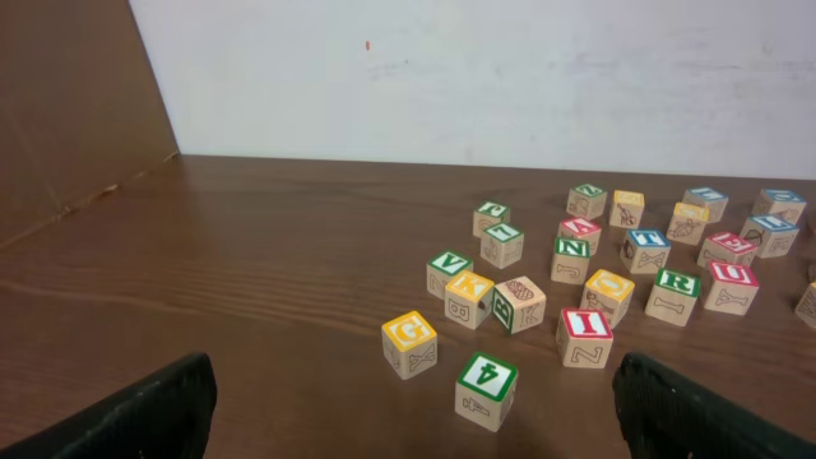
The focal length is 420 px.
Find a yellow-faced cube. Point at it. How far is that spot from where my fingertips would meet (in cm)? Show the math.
Where the fingertips would meet: at (407, 376), depth: about 9.5 cm
Yellow-faced cube: at (409, 335), depth: about 28.8 cm
Forward = object depth - fingertip depth = 28.8 - 9.5 = 19.3 cm
Right of the fingertips: about 0.0 cm
Down from the fingertips: about 4.0 cm
Total distance = sqrt(forward^2 + right^2 + down^2) = sqrt(19.3^2 + 0.0^2 + 4.0^2) = 19.7 cm
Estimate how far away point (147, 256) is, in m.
0.438
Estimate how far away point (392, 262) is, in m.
0.415
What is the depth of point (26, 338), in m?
0.340
